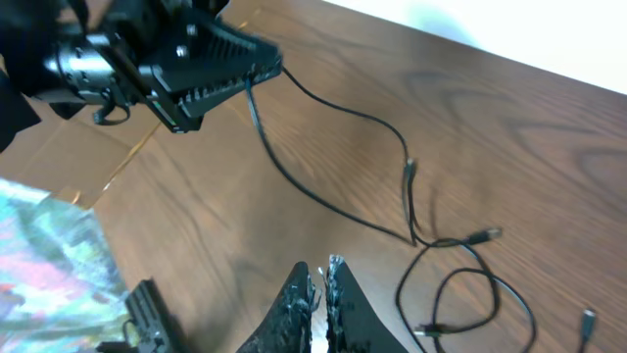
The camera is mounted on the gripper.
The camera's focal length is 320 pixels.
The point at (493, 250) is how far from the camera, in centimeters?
The distance from the camera to the point at (493, 250) is 42.2 cm.
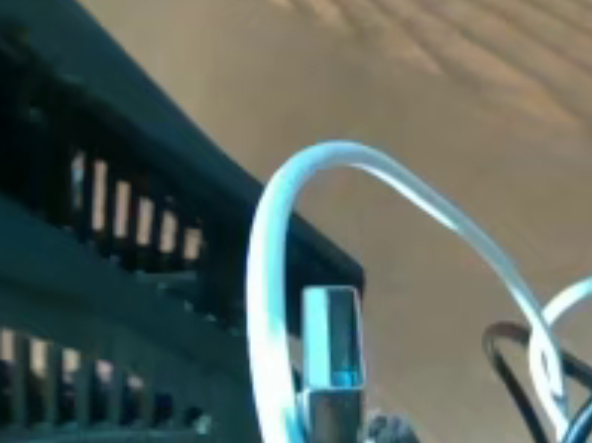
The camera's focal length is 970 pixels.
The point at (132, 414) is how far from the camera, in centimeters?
The distance from the camera to the point at (132, 414) is 14.7 cm.
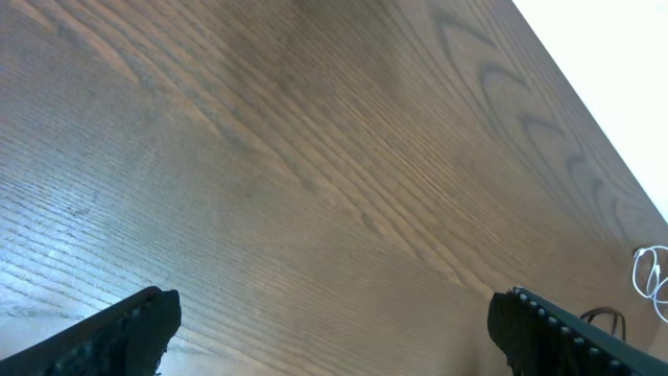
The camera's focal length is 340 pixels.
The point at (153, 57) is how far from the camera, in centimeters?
The distance from the camera to the point at (153, 57) is 26.9 cm.
